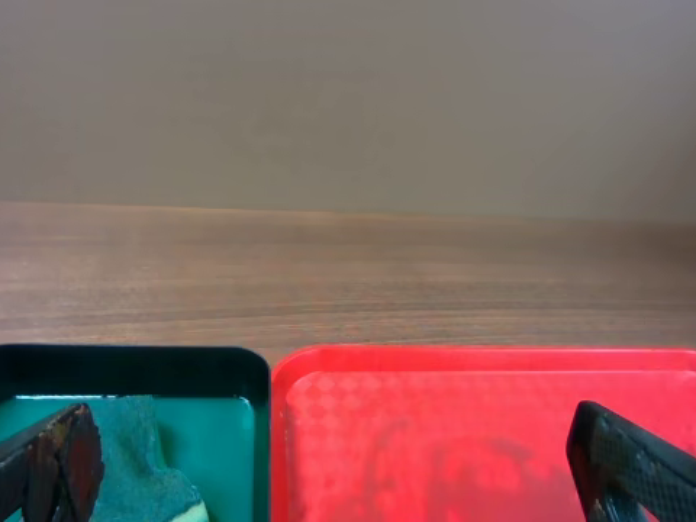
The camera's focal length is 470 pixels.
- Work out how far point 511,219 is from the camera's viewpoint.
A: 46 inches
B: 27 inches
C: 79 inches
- B: 27 inches
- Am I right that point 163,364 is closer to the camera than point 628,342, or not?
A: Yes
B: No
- A: Yes
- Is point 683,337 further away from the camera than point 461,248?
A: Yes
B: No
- B: No
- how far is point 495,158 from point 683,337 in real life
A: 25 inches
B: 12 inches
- B: 12 inches
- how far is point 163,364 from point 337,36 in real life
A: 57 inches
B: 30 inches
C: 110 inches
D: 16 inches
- D: 16 inches
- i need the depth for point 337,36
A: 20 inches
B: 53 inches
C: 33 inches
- A: 20 inches
